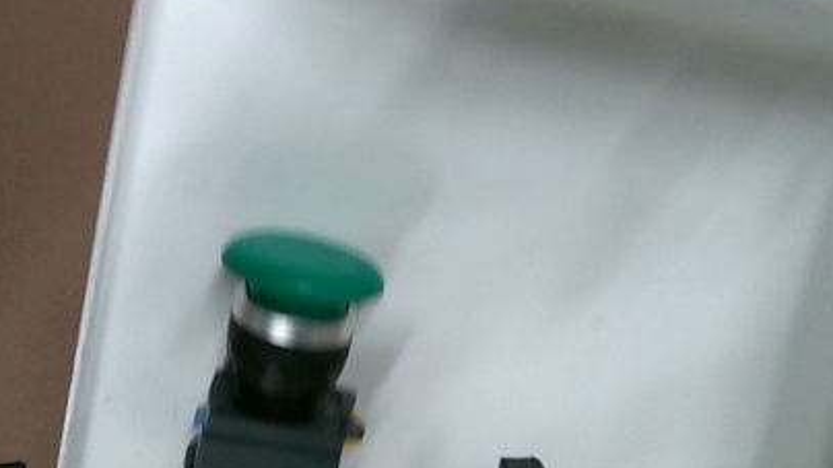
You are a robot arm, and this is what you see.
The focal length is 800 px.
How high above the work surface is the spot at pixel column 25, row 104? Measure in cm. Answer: 0.0 centimeters
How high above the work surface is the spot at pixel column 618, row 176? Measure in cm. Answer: 3.2 centimeters
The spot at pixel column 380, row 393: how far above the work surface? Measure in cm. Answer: 2.3 centimeters
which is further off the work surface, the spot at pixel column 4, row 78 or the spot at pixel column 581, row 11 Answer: the spot at pixel column 581, row 11
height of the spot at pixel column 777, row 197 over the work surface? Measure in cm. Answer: 4.3 centimeters
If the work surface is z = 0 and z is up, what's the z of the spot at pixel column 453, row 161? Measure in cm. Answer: 2.8 centimeters
